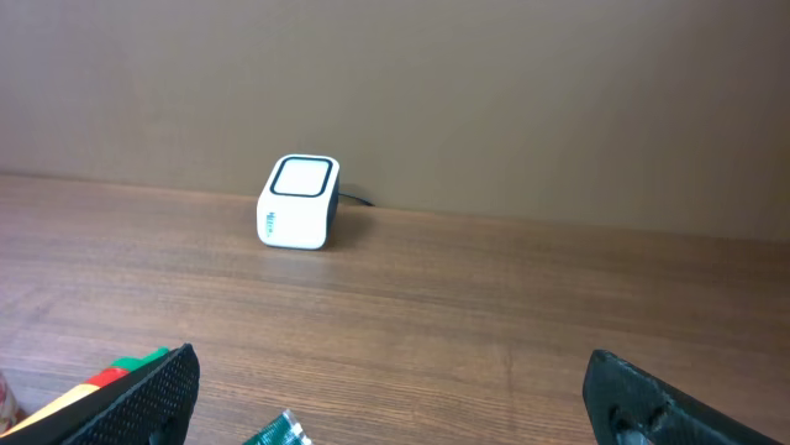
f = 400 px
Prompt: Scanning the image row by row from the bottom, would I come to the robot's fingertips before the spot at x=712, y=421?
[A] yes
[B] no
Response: [B] no

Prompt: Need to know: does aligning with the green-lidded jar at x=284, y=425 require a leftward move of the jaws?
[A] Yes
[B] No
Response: [A] Yes

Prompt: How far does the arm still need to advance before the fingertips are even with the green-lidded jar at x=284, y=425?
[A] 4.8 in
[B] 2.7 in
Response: [A] 4.8 in

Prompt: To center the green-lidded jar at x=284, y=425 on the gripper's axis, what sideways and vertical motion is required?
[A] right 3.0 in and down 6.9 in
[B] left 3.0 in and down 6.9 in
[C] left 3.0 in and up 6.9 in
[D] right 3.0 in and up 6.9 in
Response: [B] left 3.0 in and down 6.9 in

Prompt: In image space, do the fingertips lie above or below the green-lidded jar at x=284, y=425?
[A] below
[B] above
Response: [B] above

